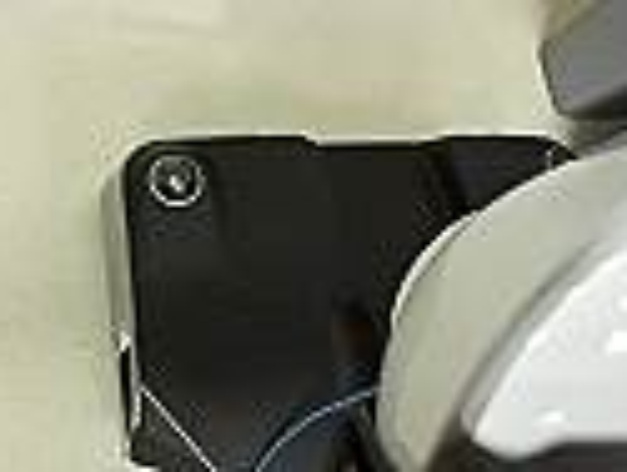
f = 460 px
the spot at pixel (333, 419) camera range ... 0.436 m
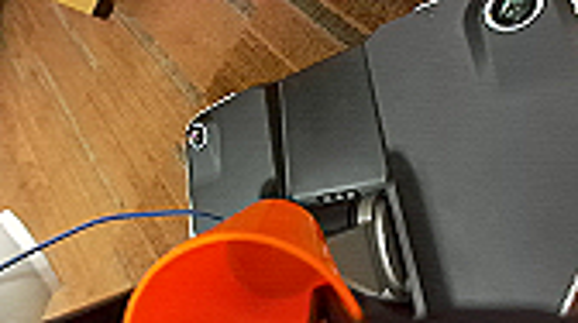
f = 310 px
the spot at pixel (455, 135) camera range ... 0.394 m
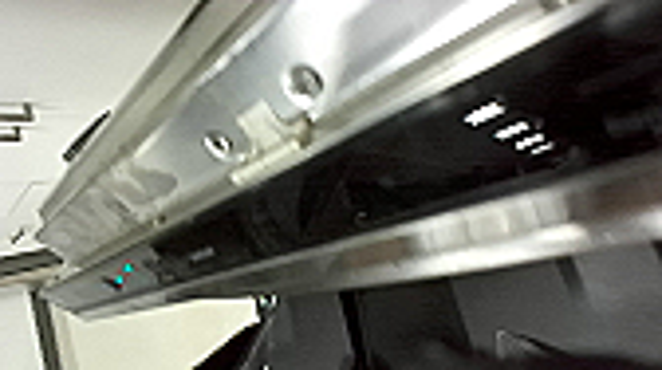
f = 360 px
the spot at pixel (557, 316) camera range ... 0.387 m
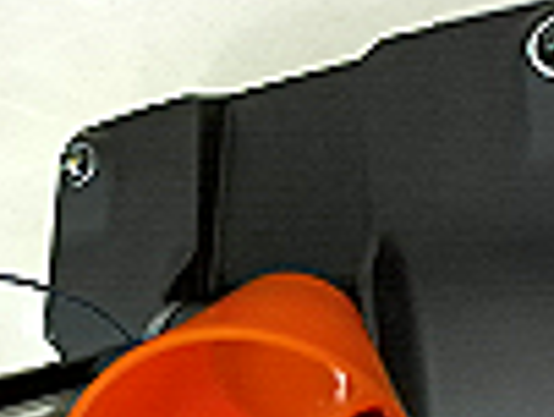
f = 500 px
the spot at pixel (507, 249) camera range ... 0.381 m
